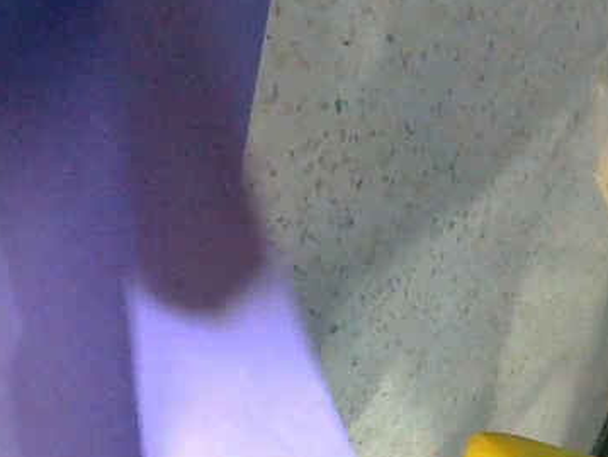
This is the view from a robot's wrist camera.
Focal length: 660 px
estimated depth of the spot at (484, 7) - 8.8 in
the spot at (135, 291)-the spot at (31, 33) closer to camera - The spot at (31, 33)
the spot at (128, 366) z distance from camera - 5.8 in
range to the spot at (72, 89) - 4.5 in
